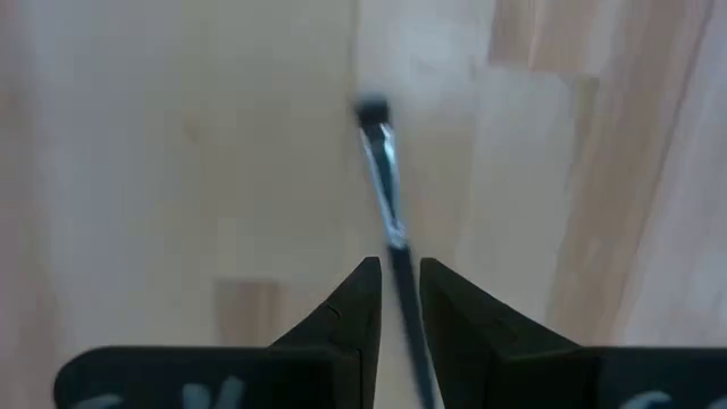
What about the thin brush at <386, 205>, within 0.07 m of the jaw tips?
yep

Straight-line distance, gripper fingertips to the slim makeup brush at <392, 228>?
It's 2.8 cm.

